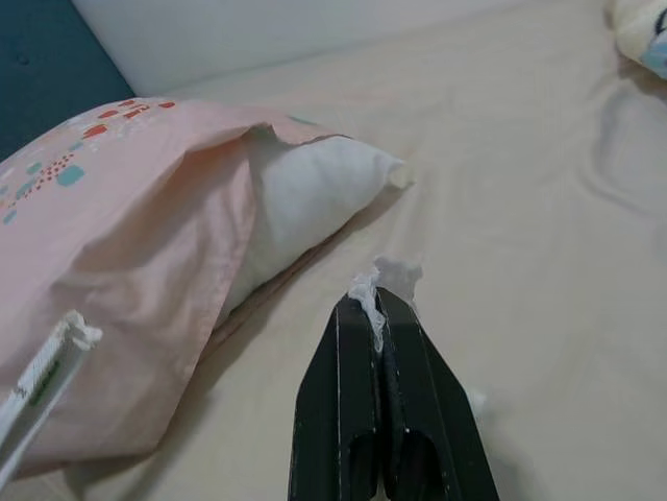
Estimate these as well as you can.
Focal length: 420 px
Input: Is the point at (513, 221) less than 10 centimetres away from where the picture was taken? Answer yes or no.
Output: no
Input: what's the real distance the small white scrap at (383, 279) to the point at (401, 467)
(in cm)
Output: Best guess: 5.3 centimetres.
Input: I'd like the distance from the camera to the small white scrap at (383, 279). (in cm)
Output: About 11.4 centimetres from the camera.
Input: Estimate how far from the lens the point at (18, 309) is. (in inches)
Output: 9.8 inches.
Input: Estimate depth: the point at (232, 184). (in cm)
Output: The camera is 36.5 centimetres from the point at (232, 184).
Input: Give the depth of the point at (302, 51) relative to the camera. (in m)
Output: I'd say 0.942 metres.
